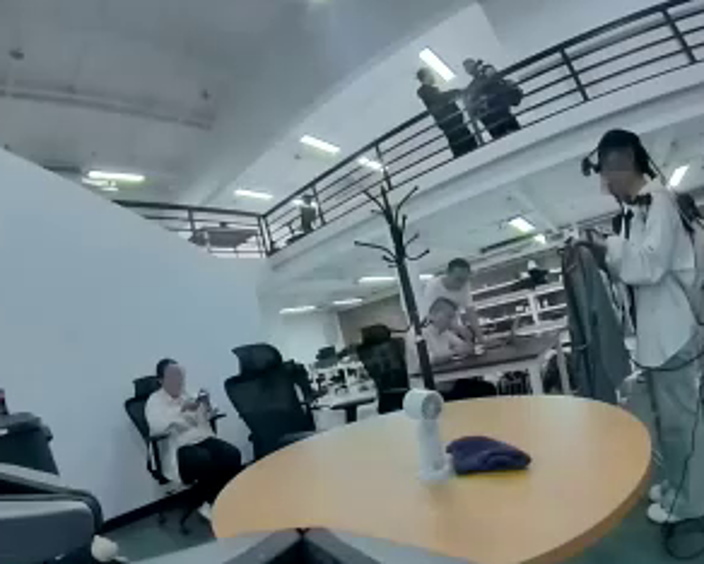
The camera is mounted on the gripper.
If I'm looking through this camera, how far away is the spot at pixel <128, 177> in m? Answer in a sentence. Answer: The camera's distance to the spot at pixel <128, 177> comes out to 5.77 metres.
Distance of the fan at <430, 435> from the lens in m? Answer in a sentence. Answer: The fan at <430, 435> lies at roughly 0.60 metres from the camera.
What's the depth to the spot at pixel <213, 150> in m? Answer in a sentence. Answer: The depth of the spot at pixel <213, 150> is 6.12 metres.
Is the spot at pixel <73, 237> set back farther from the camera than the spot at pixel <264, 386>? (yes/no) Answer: Yes
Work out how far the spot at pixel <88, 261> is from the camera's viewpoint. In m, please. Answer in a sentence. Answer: The camera sees the spot at pixel <88, 261> at a depth of 2.37 metres.
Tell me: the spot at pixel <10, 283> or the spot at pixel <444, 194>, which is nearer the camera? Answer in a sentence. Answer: Depth-wise, of the spot at pixel <10, 283> and the spot at pixel <444, 194>, the nearer is the spot at pixel <10, 283>.
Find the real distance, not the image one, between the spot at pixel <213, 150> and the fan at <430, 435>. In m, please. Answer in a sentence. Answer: The fan at <430, 435> lies at a distance from the spot at pixel <213, 150> of about 6.62 metres.
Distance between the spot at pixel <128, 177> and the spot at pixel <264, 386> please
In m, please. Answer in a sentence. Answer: Between the spot at pixel <128, 177> and the spot at pixel <264, 386>, the distance is 5.92 metres.
